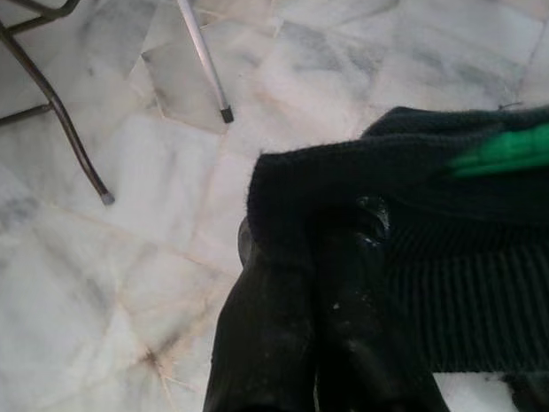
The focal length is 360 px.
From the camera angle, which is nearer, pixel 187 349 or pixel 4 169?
pixel 187 349

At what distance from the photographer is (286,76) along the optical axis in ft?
2.662

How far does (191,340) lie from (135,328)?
127 millimetres

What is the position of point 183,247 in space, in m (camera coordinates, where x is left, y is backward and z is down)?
(0.193, -0.747, 0.089)

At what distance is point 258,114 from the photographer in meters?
0.797

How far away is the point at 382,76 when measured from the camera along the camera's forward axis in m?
0.780

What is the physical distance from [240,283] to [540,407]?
2.323 ft

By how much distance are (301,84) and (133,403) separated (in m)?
0.755

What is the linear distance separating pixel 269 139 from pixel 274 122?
4.2cm

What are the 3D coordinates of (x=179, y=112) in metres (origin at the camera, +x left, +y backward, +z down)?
(0.224, -0.827, -0.218)

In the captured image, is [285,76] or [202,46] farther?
[285,76]

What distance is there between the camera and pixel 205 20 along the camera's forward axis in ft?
2.869

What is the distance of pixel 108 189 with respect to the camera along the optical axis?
0.809 m

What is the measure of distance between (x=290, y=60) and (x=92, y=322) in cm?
72.9

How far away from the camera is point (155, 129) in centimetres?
82.7

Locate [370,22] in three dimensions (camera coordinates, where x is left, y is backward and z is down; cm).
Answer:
(-22.2, -81.6, -42.4)

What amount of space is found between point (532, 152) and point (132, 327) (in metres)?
0.782

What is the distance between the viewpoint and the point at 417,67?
774 mm

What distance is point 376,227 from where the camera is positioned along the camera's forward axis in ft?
0.234

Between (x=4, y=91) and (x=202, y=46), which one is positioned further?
(x=4, y=91)

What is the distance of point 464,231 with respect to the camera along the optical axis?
0.319 feet
